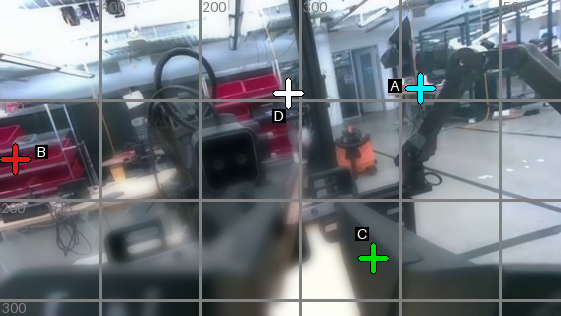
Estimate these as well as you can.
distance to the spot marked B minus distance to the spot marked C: 3.93 m.
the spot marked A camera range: 4.70 m.
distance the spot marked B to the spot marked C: 5.49 m.
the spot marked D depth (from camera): 4.88 m.
